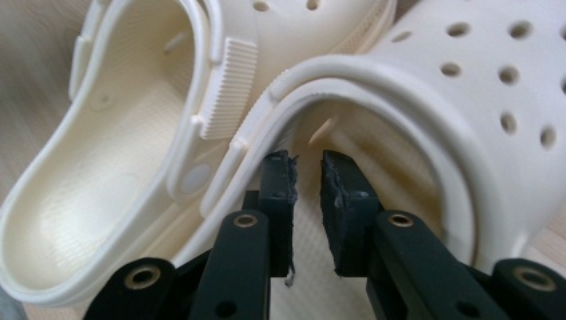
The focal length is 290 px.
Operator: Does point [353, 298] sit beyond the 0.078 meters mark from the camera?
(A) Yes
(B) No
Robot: A
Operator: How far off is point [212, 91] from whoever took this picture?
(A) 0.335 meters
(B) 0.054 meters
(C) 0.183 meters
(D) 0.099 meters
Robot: D
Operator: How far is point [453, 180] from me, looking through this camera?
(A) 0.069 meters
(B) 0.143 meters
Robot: A
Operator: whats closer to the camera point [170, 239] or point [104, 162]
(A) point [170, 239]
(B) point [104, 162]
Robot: A
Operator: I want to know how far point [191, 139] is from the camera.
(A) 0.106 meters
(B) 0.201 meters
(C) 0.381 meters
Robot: A
